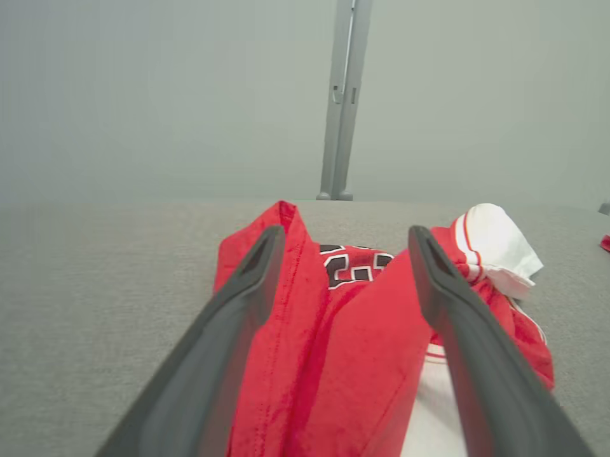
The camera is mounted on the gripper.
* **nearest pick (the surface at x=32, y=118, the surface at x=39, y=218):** the surface at x=39, y=218
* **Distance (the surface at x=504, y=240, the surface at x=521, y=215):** 23.8 centimeters
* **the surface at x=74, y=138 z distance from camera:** 68.2 centimeters
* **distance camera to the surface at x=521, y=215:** 48.5 centimeters
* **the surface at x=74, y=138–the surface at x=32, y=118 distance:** 8.1 centimeters
